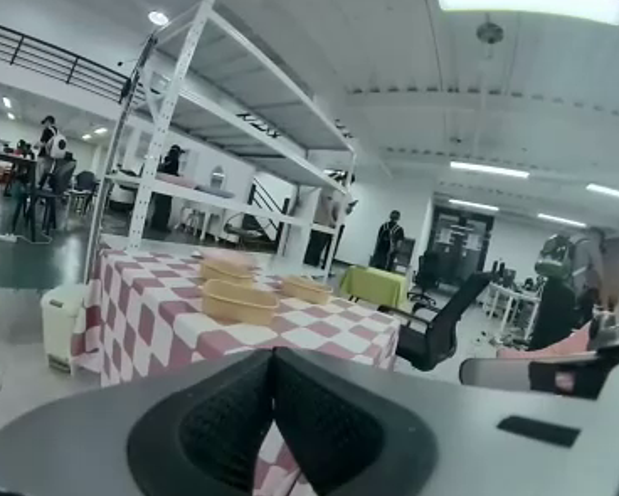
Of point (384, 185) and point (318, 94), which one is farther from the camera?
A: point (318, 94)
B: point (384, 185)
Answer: B
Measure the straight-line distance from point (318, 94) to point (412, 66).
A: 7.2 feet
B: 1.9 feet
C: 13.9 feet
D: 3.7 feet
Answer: D
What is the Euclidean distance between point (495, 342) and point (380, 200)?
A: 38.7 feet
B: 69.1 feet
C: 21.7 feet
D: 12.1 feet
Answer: D
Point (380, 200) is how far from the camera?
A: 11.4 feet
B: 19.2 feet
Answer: B
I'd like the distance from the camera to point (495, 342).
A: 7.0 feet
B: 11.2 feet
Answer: B
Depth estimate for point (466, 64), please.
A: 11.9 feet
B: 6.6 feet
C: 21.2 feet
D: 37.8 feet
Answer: B
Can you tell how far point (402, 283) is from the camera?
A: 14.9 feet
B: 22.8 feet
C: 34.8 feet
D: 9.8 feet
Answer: D
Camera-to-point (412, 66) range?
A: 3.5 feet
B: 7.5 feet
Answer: B
